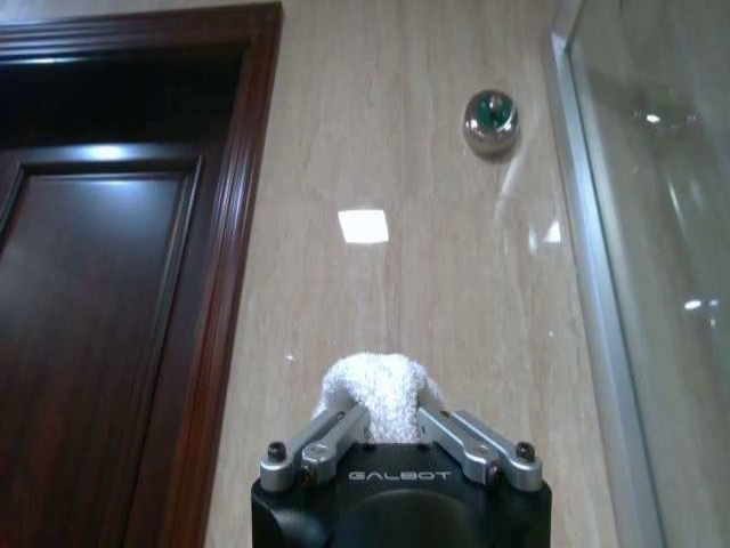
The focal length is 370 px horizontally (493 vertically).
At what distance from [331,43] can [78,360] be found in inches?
25.70

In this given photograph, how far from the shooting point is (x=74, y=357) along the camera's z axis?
2.187ft

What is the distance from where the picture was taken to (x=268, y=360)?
0.546 meters

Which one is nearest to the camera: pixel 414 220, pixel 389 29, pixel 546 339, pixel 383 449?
pixel 383 449

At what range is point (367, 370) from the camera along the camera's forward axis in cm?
18.5

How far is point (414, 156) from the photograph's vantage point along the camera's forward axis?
0.641 metres

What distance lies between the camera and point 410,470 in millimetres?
128

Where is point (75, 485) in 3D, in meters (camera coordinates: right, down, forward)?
(-0.478, 0.254, 0.602)

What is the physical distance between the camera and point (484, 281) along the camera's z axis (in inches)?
21.91

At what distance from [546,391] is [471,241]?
19.4 centimetres

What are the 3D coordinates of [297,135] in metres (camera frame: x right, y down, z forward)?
(-0.131, -0.196, 0.680)

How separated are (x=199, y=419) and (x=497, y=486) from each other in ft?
1.579

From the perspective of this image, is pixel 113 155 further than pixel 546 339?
Yes

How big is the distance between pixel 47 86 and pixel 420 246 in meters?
0.848

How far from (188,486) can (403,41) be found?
67.5 cm

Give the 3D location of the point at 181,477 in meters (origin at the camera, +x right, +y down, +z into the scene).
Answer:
(-0.246, 0.197, 0.485)

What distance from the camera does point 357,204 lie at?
2.038 feet

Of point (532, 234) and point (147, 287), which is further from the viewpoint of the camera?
point (147, 287)

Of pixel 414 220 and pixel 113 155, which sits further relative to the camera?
pixel 113 155

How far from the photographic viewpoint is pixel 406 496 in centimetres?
11.3

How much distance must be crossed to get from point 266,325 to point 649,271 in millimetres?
528

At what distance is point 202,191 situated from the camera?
74.2cm

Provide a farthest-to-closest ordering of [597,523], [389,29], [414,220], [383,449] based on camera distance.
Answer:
[389,29], [414,220], [597,523], [383,449]
